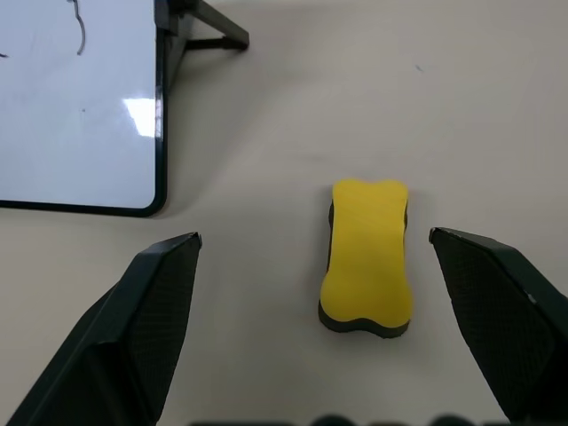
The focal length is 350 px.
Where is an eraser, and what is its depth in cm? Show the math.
Location: (368, 256)
Endpoints: (364, 330), (368, 182)
Size in pixels = √((368 - 364)² + (330 - 182)²) = 148 px
True size ≈ 6.7 cm
Distance from the camera = focal length · true size / size in pixels = 350 · 6.7 / 148 = 15.8 cm
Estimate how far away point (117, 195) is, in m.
0.188
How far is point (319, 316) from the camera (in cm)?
15.4
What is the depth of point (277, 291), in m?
0.164
